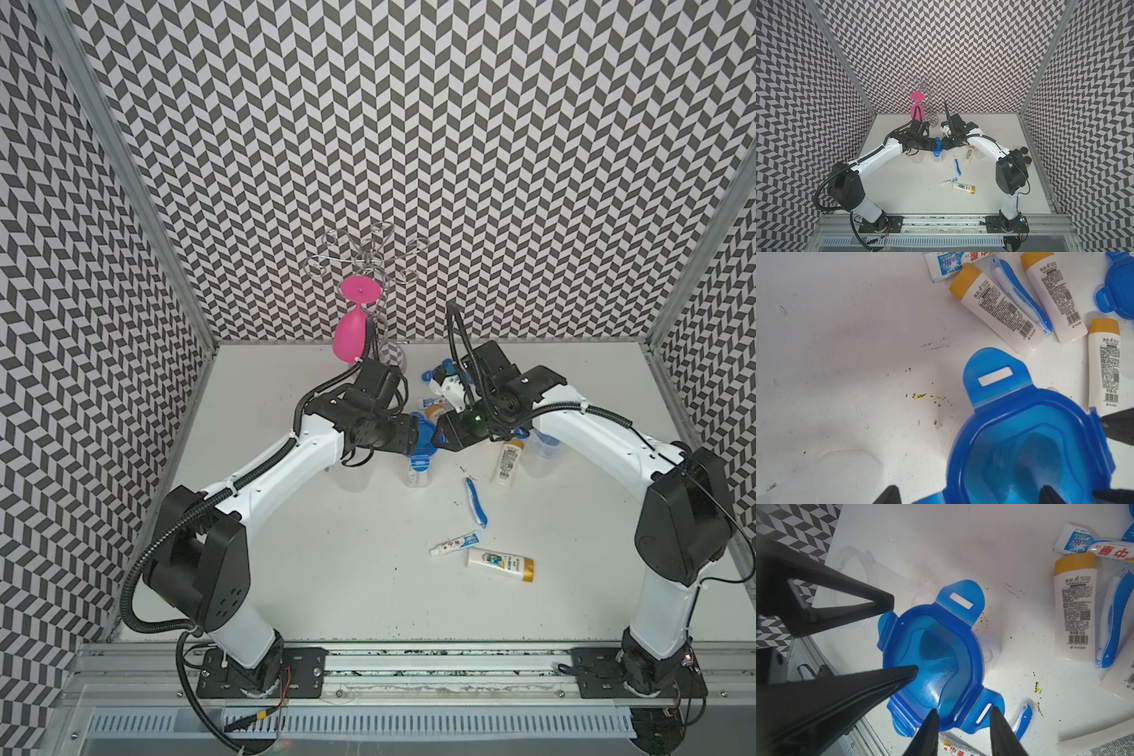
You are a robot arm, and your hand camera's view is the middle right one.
[request] Can you tell me how I should move the hand, sideways, vertically and forward or back, to get to the toothbrush at <1020, 295> (m)? Return JSON. Count right and down and forward as positive.
[reply] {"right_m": 0.075, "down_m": -0.052, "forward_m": 0.208}
[request] Which direction and how far sideways to align the fingertips with the toothpaste tube at <966, 257> (m)? Return JSON. Positive means right.
[reply] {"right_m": 0.008}
[request] Approach-axis distance from fingertips to the toothpaste tube at <966, 257>, please. Answer in m. Return JSON.
[reply] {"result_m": 0.211}
